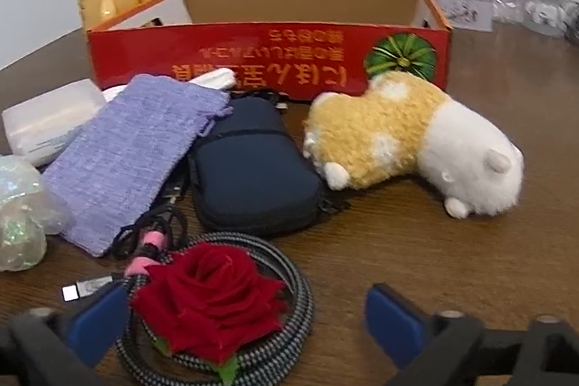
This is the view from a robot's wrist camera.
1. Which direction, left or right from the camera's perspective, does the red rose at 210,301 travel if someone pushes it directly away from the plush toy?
left
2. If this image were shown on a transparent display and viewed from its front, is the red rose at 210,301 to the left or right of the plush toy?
left
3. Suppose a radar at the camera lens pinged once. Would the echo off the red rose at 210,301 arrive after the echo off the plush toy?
no
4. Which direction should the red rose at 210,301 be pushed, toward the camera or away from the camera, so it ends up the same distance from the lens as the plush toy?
away from the camera
